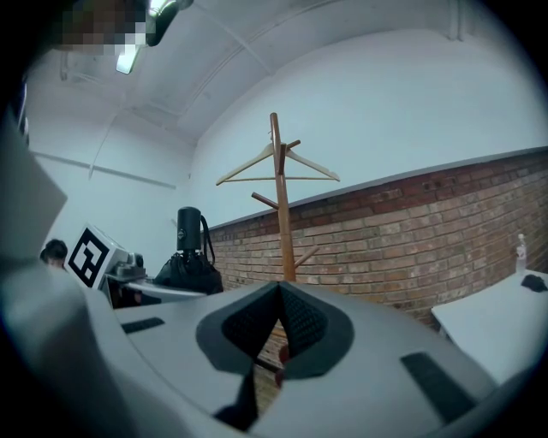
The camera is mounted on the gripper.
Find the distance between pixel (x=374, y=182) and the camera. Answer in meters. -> 0.520 meters.
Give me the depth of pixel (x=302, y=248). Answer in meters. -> 0.788 meters.
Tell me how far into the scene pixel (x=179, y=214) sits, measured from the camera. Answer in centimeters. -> 15.5 centimeters.
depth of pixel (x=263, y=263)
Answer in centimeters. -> 95.6 centimeters.
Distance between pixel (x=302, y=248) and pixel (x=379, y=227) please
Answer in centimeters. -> 45.3 centimeters.
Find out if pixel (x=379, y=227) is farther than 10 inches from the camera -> Yep.
